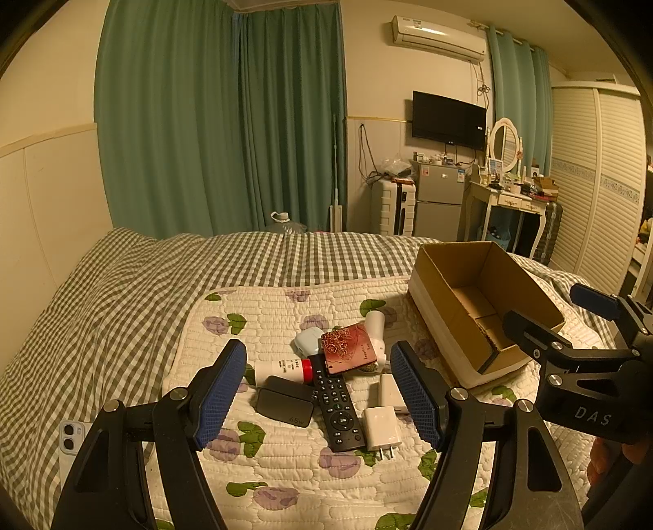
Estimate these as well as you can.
Is the pale blue case at x=307, y=341 thinner than 6 centimetres across? (Y/N)
Y
Does the red patterned case at x=347, y=353 come in narrower than 5 centimetres? (Y/N)
N
Look at the white plug adapter. Is the pale blue case at x=307, y=341 farther from the camera than that, or closer?
farther
To drag the pale blue case at x=307, y=341 across to the white plug adapter, does it go up or down in the image?
down
What displacement of the red patterned case at x=347, y=353, in camera-frame left/right, up/down and forward/back, would make it coincide with the pale blue case at x=307, y=341? In centimeters, please. A rough figure will do. Count left and up and forward as positive.
[5, 1, 3]
